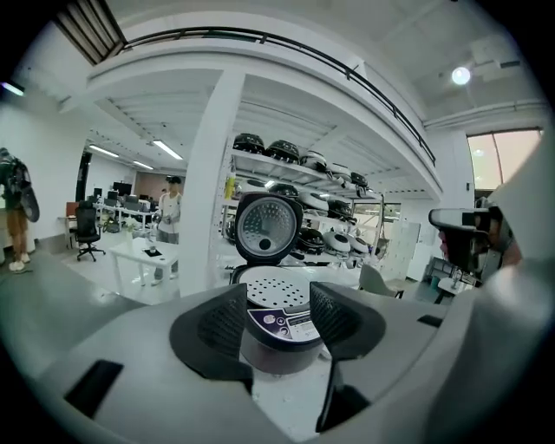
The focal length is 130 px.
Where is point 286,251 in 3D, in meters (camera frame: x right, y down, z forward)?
(0.042, 0.124, 0.548)

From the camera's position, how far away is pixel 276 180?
171.7 centimetres

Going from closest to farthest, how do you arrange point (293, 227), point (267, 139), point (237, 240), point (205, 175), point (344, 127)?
point (237, 240) → point (293, 227) → point (205, 175) → point (344, 127) → point (267, 139)

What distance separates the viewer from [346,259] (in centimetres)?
141.4

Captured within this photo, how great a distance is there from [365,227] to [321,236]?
0.623 m

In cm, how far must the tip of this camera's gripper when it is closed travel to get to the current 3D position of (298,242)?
142.6

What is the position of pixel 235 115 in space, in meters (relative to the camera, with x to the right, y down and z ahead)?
(-0.398, -1.031, 1.035)

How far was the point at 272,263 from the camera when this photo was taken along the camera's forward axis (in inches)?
20.96

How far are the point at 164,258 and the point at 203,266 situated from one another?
0.589 metres

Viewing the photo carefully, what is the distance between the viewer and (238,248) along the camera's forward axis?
0.462 m

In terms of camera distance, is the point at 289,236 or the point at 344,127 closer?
the point at 289,236

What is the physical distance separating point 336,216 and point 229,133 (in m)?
1.346

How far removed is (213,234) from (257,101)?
1.866 m

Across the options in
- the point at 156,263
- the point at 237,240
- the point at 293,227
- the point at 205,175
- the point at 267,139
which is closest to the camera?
the point at 237,240

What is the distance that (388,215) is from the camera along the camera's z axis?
442.8cm

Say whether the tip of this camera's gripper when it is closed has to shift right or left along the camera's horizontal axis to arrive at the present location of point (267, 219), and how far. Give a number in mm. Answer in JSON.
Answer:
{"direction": "left", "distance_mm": 43}

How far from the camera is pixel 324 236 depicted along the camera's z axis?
5.515 ft

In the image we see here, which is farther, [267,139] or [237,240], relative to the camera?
[267,139]

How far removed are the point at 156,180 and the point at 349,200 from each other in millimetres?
7507

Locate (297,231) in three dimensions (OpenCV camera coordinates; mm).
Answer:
(89, 42, 545)

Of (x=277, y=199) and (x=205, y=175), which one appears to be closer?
(x=277, y=199)

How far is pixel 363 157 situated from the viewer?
2.389 metres

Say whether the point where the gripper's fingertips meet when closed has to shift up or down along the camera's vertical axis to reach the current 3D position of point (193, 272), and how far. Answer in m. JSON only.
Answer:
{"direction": "down", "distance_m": 0.377}

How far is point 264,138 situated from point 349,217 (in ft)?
7.600

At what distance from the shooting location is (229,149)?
38.50 inches

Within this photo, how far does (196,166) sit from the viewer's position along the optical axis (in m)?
0.846

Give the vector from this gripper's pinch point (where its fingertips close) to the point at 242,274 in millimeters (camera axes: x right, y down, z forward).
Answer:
(-123, 123, 306)
